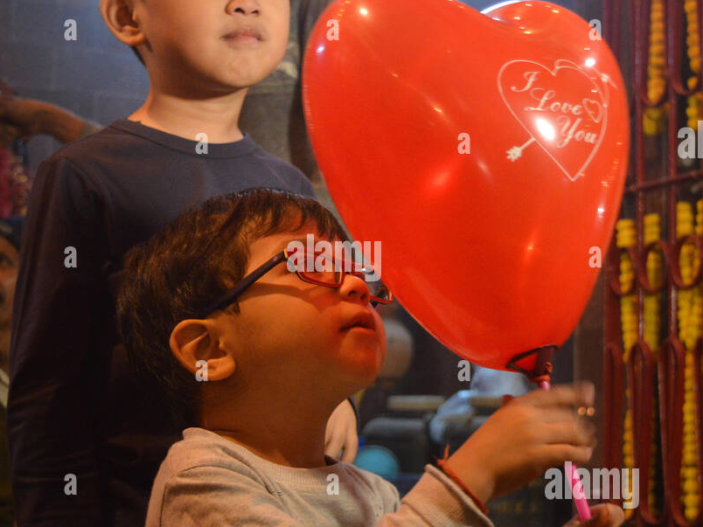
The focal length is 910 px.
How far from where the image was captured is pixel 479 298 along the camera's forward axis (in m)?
0.84

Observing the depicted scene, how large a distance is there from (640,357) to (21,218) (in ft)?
5.34

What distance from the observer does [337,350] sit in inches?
33.9

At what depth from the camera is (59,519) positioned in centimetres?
99

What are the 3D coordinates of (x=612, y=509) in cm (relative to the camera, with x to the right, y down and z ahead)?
(21, 20, 74)

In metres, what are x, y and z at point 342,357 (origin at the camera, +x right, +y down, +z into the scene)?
(-0.01, 0.09, 0.86)

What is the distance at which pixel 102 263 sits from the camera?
106 centimetres

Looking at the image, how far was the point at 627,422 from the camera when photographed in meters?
2.38

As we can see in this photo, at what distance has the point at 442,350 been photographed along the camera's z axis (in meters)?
2.62

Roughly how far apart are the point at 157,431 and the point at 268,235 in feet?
0.94

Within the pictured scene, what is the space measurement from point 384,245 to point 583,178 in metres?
0.20

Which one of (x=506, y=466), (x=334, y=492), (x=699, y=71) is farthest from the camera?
(x=699, y=71)

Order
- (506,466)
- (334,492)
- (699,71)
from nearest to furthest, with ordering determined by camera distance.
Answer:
(506,466)
(334,492)
(699,71)

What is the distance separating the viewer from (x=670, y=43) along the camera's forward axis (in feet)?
7.68

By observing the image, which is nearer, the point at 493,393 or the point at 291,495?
the point at 291,495

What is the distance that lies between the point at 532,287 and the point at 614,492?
5.61 feet

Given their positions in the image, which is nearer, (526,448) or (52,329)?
(526,448)

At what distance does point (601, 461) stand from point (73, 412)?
175cm

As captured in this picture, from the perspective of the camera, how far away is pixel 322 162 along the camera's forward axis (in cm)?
97

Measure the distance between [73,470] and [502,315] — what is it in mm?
511

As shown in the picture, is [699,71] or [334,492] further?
[699,71]

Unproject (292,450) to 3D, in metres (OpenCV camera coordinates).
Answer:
(-0.06, 0.18, 0.89)

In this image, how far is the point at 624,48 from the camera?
8.24 ft
